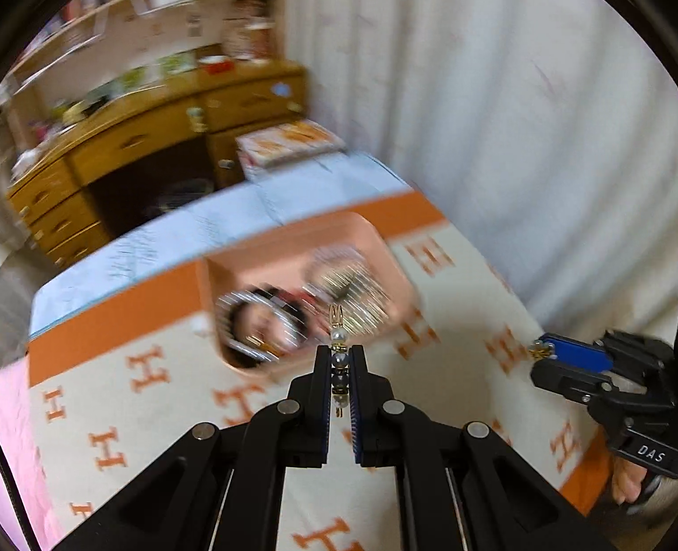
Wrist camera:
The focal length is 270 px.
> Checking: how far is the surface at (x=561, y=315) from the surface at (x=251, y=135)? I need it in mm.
836
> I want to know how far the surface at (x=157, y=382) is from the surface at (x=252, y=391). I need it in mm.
102
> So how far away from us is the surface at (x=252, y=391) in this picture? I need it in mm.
218
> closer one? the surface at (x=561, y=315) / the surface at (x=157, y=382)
surface at (x=157, y=382)
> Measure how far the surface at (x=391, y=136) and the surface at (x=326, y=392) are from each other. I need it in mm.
640
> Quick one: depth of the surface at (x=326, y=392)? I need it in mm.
88
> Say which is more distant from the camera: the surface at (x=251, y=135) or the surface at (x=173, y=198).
surface at (x=173, y=198)
